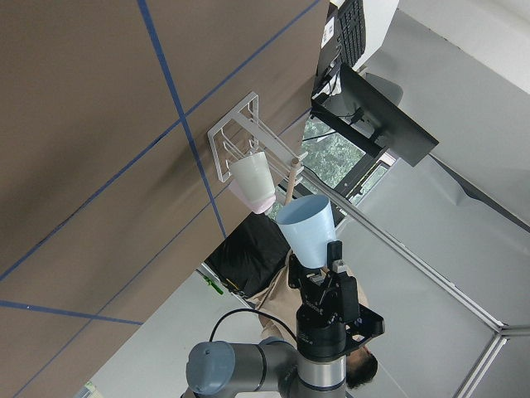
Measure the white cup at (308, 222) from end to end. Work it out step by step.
Actual size ~ 10.0 cm
Opposite edges: (297, 199), (326, 259)
Size in pixels = sqrt((326 - 297)**2 + (259 - 199)**2) = 67 px
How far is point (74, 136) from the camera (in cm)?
47.4
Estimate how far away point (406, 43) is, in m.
2.327
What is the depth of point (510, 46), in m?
2.078
